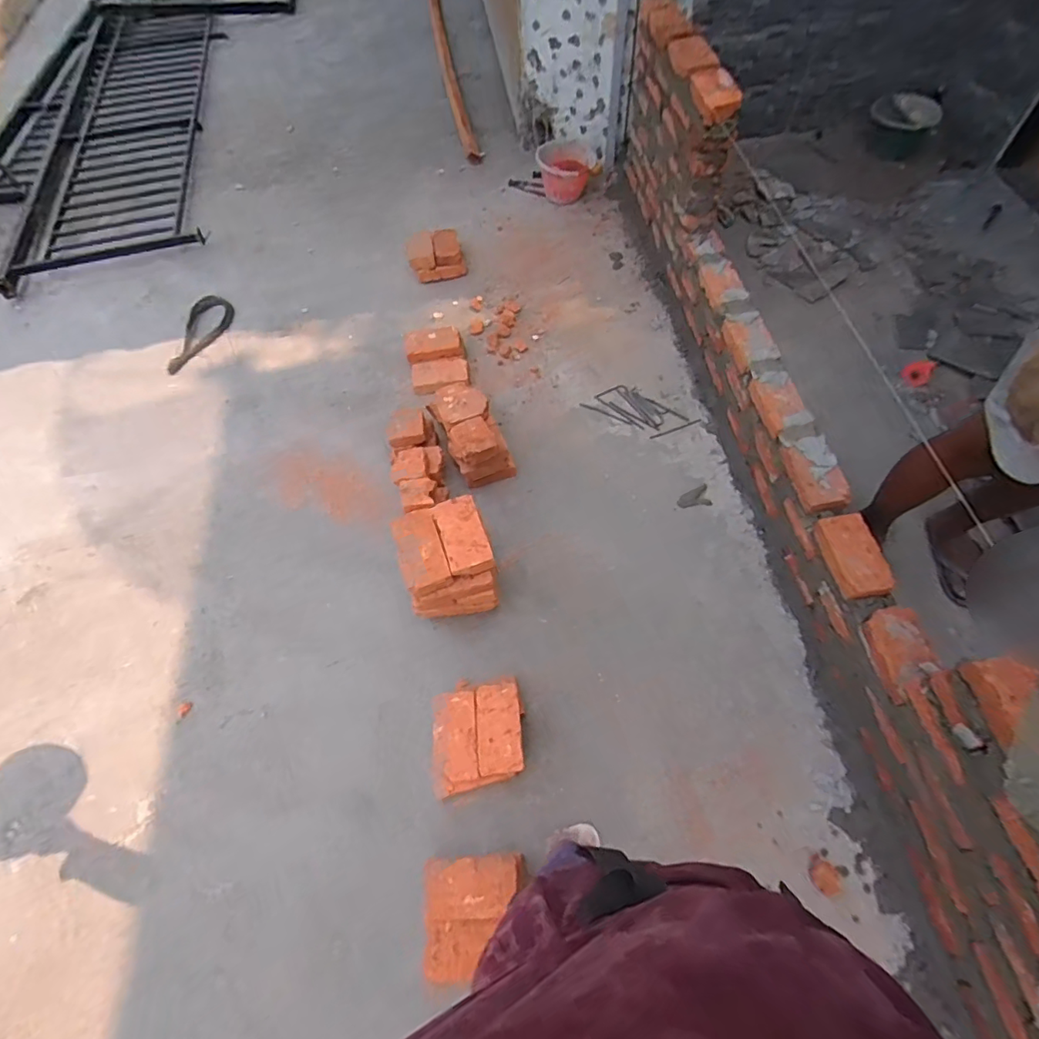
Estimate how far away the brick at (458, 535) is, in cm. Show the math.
Opposite edges: (452, 499), (476, 574)
Real size ≈ 19.0 cm
Size in pixels = √((476 - 452)² + (574 - 499)²) = 79 px
Focal length ≈ 530 px
Depth = focal length × real size / size in pixels = 530 × 19.0 / 79 = 127.5 cm
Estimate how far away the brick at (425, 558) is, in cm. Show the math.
Opposite edges: (408, 513), (431, 592)
Real size ≈ 19.5 cm
Size in pixels = √((431 - 408)² + (592 - 513)²) = 82 px
Depth = focal length × real size / size in pixels = 530 × 19.5 / 82 = 126.0 cm
